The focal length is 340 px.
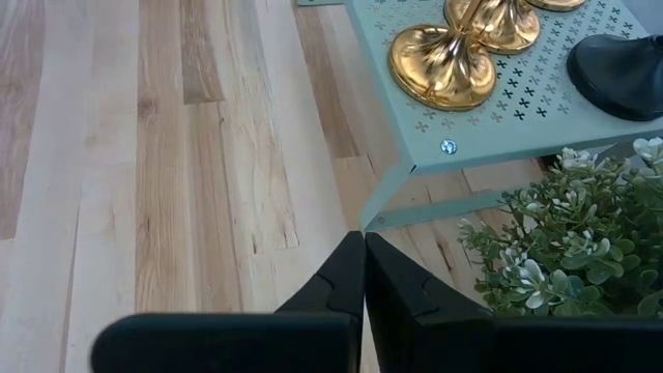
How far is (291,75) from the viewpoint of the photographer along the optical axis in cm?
36.6

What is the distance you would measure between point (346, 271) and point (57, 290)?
0.279m

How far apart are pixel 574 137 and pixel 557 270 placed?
99 mm

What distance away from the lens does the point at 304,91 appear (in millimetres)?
359

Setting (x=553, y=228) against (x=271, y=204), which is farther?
(x=271, y=204)

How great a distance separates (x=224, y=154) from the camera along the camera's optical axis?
0.315 meters

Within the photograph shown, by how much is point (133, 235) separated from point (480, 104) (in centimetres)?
27.6

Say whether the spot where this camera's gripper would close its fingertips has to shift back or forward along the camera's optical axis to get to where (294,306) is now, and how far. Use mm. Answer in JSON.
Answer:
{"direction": "back", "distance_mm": 49}

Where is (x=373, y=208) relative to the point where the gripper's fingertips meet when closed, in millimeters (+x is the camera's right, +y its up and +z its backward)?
(22, 4, -154)

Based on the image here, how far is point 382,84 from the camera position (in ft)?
0.638

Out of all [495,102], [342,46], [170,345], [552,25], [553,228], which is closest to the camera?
[170,345]

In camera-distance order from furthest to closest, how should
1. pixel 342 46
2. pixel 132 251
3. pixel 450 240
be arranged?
pixel 342 46
pixel 450 240
pixel 132 251

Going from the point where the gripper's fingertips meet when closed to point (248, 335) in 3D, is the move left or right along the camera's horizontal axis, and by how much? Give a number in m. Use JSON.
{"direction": "left", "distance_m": 0.019}

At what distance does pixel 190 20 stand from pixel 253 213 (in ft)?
0.825

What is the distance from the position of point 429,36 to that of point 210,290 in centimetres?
23.8

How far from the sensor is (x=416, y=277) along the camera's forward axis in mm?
72

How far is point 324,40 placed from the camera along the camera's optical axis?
1.293ft

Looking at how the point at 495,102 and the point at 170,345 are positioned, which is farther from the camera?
the point at 495,102

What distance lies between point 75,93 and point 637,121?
0.457 metres

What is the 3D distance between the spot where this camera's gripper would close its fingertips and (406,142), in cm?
8.6

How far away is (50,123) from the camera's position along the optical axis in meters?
0.306

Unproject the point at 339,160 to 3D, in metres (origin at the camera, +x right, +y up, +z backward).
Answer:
(0.007, 0.029, -0.328)

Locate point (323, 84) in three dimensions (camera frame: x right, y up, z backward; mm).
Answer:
(-9, 115, -366)

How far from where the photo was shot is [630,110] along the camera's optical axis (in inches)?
7.90

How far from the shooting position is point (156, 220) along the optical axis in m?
0.281

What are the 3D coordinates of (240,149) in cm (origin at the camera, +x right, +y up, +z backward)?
(-8.7, 3.8, -31.9)

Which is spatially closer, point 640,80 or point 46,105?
point 640,80
